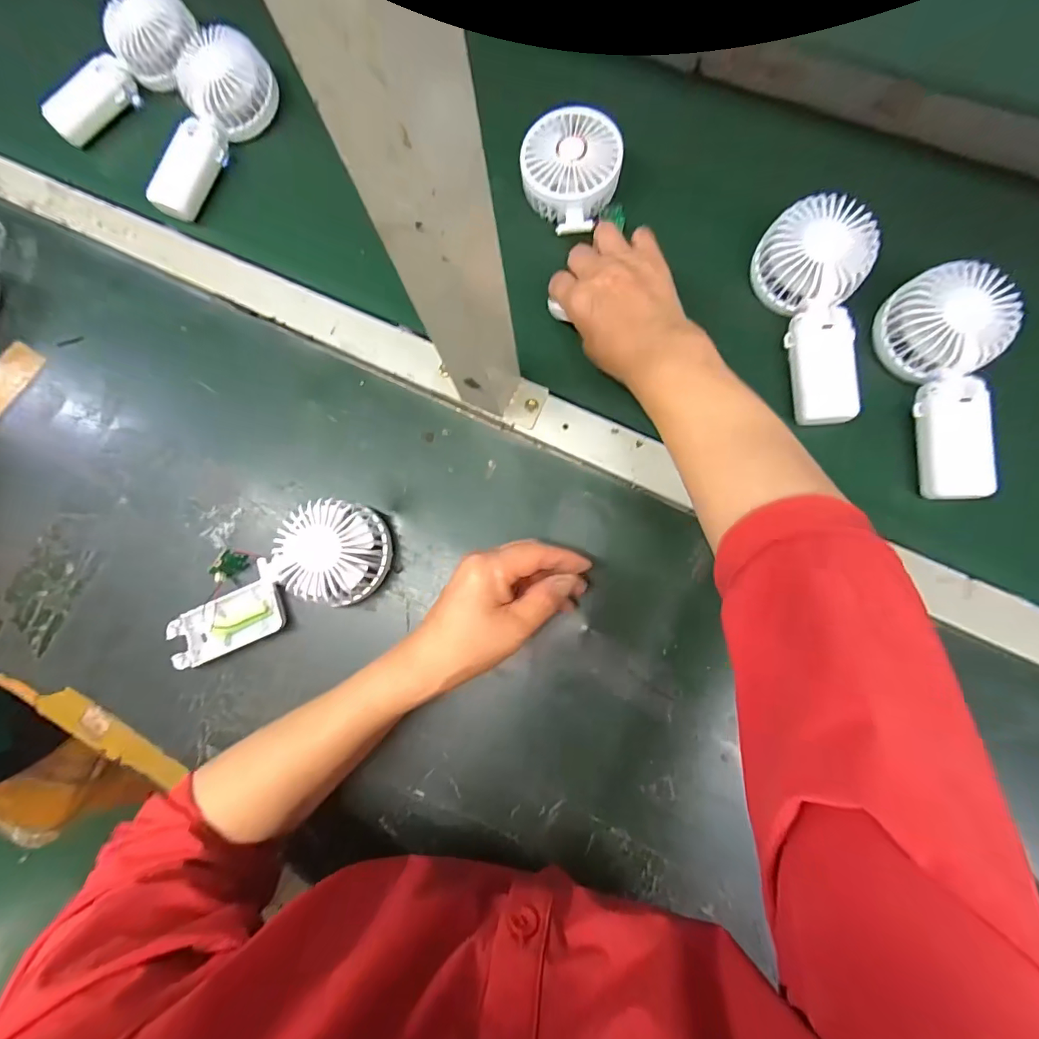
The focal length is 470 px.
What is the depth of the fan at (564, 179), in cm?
41.8
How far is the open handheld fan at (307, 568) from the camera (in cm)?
38.3
